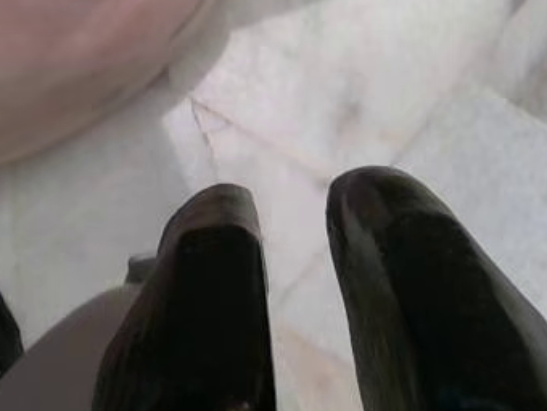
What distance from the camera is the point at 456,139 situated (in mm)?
653

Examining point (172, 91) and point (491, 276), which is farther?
point (172, 91)

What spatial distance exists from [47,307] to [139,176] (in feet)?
0.53

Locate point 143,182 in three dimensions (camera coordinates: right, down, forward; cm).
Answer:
(-12.8, -2.2, 63.2)

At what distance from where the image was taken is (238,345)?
61 mm

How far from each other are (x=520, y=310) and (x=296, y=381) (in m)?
0.61

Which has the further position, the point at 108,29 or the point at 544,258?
the point at 544,258

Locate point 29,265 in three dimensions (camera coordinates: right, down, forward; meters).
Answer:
(-0.244, 0.060, 0.630)

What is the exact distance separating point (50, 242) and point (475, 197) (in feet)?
1.38

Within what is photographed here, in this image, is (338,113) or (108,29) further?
(338,113)

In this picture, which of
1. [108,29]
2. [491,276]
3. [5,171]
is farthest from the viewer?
[5,171]

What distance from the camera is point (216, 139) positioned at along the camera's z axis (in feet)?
2.08

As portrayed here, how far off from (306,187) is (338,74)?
115 millimetres

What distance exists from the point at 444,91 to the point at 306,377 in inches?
12.24

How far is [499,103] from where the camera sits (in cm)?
65.3

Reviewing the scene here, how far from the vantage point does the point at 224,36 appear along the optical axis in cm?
62.9

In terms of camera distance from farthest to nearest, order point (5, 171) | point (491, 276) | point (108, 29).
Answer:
point (5, 171), point (108, 29), point (491, 276)

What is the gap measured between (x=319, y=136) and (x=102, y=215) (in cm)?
22.8

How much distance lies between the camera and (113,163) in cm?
62.8

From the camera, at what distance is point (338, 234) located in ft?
0.31

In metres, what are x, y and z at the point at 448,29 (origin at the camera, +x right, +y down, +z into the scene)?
(0.168, -0.171, 0.645)

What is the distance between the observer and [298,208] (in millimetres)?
647

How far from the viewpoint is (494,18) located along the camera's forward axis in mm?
647
